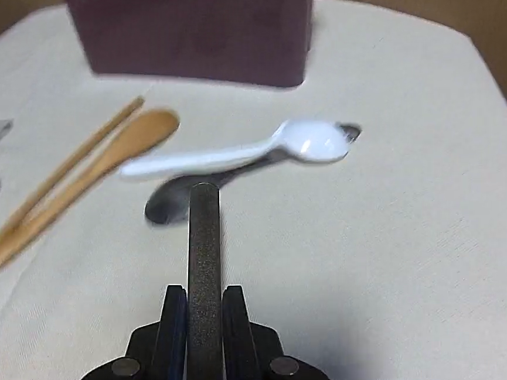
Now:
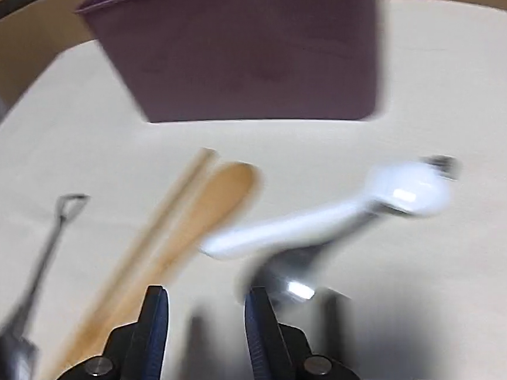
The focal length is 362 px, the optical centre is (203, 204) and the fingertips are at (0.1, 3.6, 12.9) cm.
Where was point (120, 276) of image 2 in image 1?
[44, 191]
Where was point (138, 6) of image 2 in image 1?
out of view
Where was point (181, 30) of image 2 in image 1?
out of view
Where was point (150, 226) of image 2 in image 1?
[78, 154]
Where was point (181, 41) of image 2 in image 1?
[134, 1]
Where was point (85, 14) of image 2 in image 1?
out of view
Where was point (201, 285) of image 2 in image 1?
[111, 203]
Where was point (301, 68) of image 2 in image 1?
[233, 36]
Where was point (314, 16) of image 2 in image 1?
out of view
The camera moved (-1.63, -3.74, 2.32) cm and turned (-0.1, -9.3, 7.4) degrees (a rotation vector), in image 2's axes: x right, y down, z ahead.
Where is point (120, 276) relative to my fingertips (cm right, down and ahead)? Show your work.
In image 1: (44, 191)
Lens distortion: large, but it has little effect on this depth
Without the rotation = (44, 191) rotated by (0.1, 9.3, -7.4) degrees = (109, 207)
Shift in y = 207 - 276 = -69 px
Pixels from centre = 207 - 204 = 3 px
Depth = (focal length × move down - pixels from centre × move ahead) / shift = (362 × (-3.74) - 3 × 2.32) / (-69) = (-1353.88 - 6.96) / (-69) = -1360.84 / (-69) = 19.7 cm
Right of the camera ≈ -4.7 cm
Down from the camera ≈ 4.0 cm
From the fingertips = (right, down, depth) - fingertips = (-4.7, 4.0, 19.7) - (0.1, 3.6, 12.9) = (-4.8, 0.4, 6.8) cm
Is that point where the fingertips would close? no
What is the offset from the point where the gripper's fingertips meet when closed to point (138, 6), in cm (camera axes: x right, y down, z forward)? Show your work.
In image 1: out of view, so can't triangulate
Depth ≈ 18.4 cm
Right of the camera ≈ -3.8 cm
Down from the camera ≈ -11.4 cm
From the fingertips = (right, down, depth) - fingertips = (-3.8, -11.4, 18.4) - (0.1, 3.6, 12.9) = (-3.9, -15.0, 5.5) cm
Is that point where the fingertips would close? no
